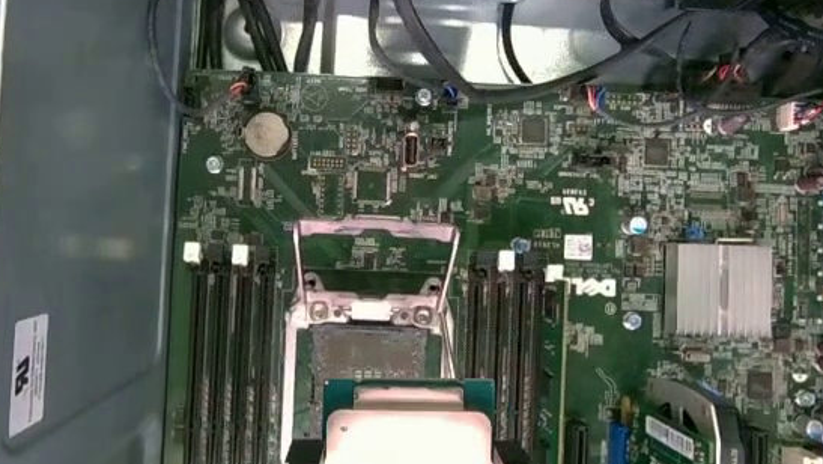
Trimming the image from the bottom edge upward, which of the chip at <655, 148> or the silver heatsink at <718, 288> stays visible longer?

The chip

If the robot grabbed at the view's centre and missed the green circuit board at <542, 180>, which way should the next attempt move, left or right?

Right

